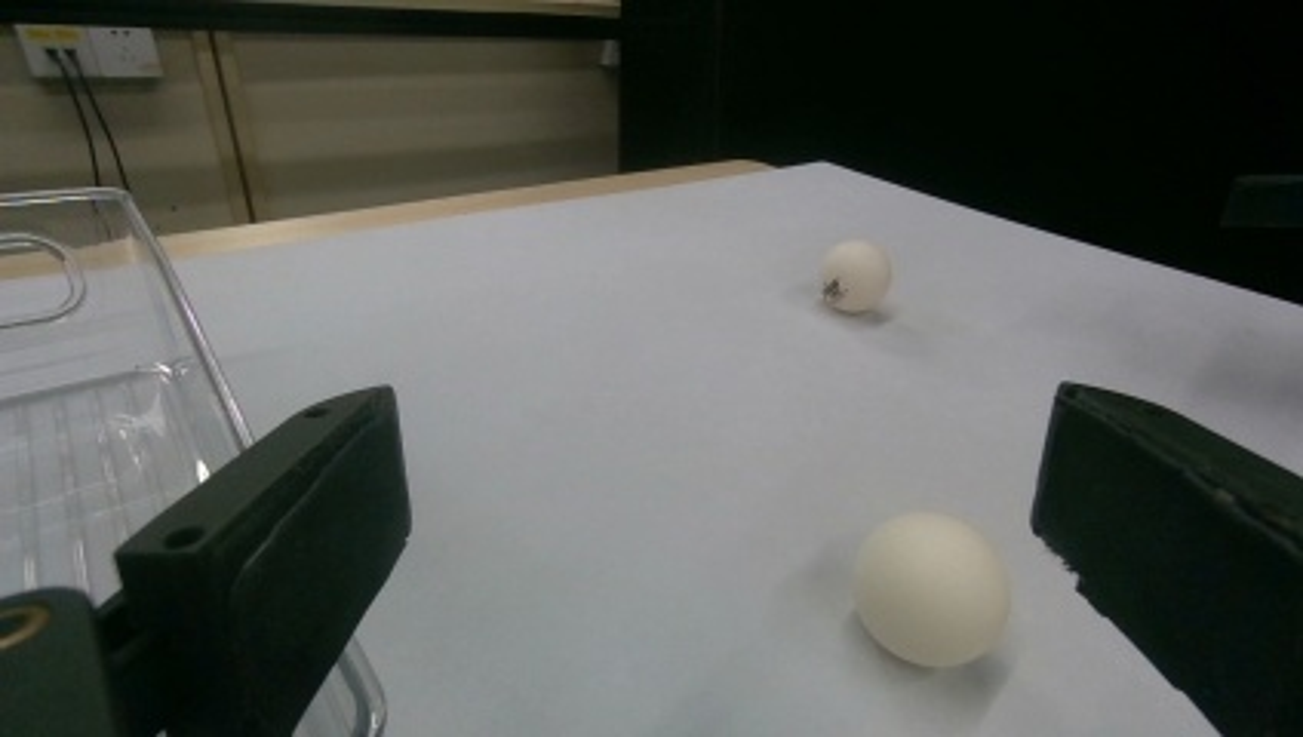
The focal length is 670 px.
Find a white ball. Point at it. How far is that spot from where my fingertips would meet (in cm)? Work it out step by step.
Where the fingertips would meet: at (712, 407), depth ~ 11.2 cm
White ball: at (929, 569), depth ~ 16.7 cm
Ahead = object depth - fingertip depth = 16.7 - 11.2 = 5.5 cm
Right of the fingertips ~ 6.0 cm
Down from the fingertips ~ 4.4 cm
Straight-line distance = sqrt(ahead**2 + right**2 + down**2) = sqrt(5.5**2 + 6.0**2 + 4.4**2) = 9.3 cm
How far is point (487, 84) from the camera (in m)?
1.513
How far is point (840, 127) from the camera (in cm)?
109.6
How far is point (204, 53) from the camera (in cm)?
117.4
